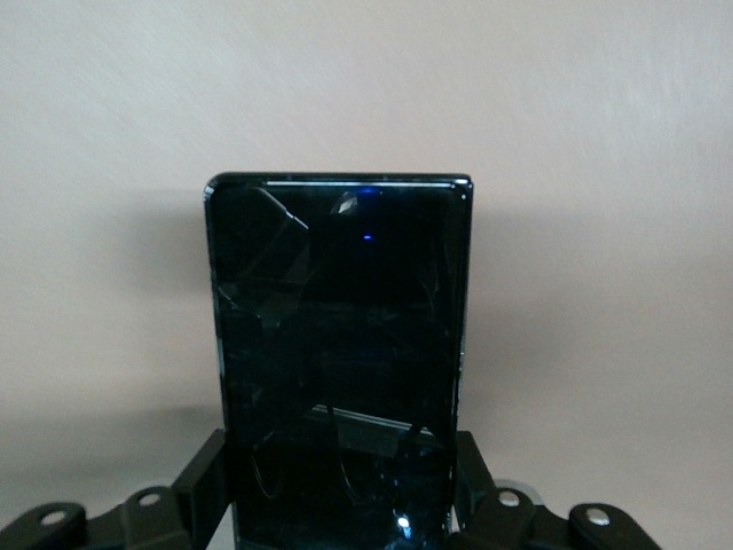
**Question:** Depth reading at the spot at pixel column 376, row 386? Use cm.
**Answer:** 13.0 centimetres

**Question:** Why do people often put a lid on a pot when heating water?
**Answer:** A lid keeps heat in, so the water boils faster.

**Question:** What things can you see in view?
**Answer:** Black gripper fingers, a glossy dark slab, a pale background

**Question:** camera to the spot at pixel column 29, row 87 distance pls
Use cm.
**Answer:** 14.3 centimetres

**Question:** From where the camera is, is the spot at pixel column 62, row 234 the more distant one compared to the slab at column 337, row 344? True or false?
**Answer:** true

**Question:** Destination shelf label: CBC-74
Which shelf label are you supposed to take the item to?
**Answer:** CBC-74

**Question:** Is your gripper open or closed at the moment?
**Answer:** Partly open, around a slab

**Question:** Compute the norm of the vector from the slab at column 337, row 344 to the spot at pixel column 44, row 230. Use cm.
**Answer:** 11.5 centimetres

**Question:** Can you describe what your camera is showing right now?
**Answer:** A glossy black phone-like slab stands upright between two black gripper fingers, in front of a plain pale surface.

